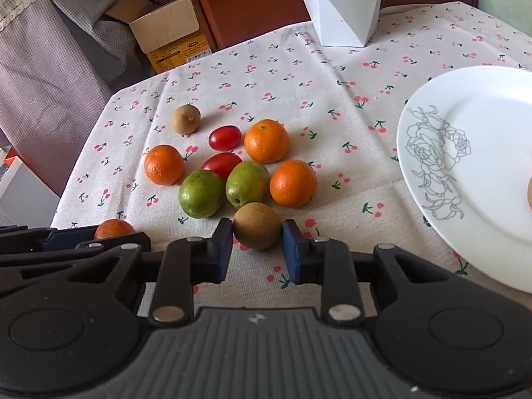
1. In the camera image, is it false that the kiwi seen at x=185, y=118 isn't on the white angular planter's right?
no
2. If a finger tracing straight across the picture must touch the white angular planter before the kiwi, does it start from the left or right?
right
3. If you wanted to hide one of these under the other, which would go on top, the white angular planter or the kiwi?
the white angular planter
4. Rotate this image 180 degrees: would the kiwi then appear lower than the white angular planter?
no
5. With a dark bar growing down from the image's top, would the kiwi stay uncovered longer than the white angular planter?
yes
